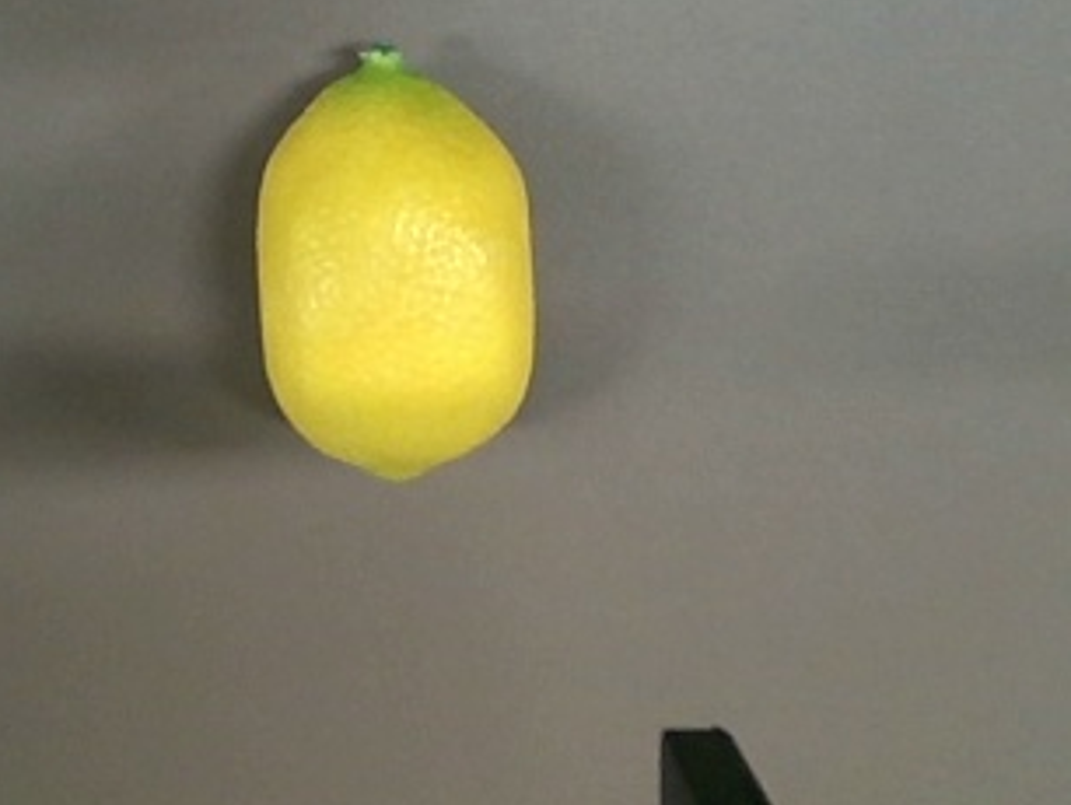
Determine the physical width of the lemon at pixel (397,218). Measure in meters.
roughly 0.055 metres
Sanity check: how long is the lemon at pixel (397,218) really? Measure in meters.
It's about 0.092 metres long.
